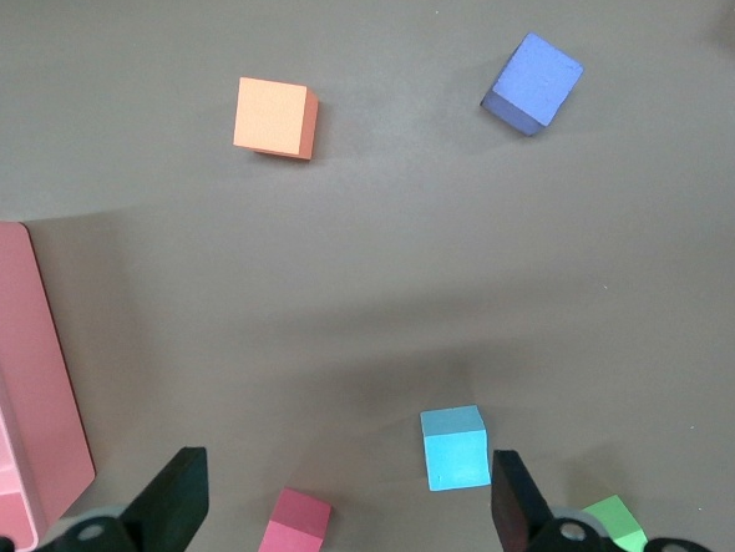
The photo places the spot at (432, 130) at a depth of 19 inches.
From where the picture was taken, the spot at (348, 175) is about 20 inches away.
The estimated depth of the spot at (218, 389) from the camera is 21 inches.
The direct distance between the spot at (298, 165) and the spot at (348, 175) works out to 2 inches.
